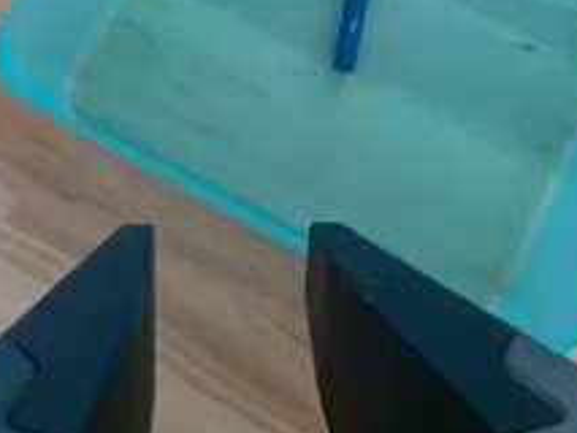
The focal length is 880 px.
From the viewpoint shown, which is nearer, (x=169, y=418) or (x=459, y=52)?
(x=169, y=418)

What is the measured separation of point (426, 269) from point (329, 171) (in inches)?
1.85

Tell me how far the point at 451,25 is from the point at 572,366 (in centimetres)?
27.0

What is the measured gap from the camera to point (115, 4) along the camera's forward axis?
32.3cm

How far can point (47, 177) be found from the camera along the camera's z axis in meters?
0.311

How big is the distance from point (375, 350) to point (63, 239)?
0.239 metres

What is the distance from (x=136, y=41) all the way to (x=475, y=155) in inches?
5.10

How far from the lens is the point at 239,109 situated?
32.0 cm

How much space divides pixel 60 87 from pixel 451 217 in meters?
0.148

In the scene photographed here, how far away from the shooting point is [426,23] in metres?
0.330

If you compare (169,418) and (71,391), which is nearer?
(71,391)

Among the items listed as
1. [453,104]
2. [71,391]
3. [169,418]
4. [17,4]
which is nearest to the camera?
[71,391]

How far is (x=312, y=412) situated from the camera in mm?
307

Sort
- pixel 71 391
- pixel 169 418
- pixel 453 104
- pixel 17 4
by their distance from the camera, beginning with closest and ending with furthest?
pixel 71 391, pixel 17 4, pixel 169 418, pixel 453 104

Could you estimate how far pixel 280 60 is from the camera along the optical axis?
1.063 ft

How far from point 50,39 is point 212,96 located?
6.3cm

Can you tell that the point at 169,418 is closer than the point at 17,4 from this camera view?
No

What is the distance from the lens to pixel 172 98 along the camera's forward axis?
1.046ft

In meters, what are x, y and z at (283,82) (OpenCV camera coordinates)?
(-0.003, -0.050, 0.323)

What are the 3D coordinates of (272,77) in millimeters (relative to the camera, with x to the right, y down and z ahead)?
(-6, -52, 323)

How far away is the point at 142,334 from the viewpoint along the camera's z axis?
0.082 meters

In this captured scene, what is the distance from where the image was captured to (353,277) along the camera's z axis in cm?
9.2

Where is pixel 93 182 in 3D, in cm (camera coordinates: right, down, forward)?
(-7.1, -1.2, 31.3)
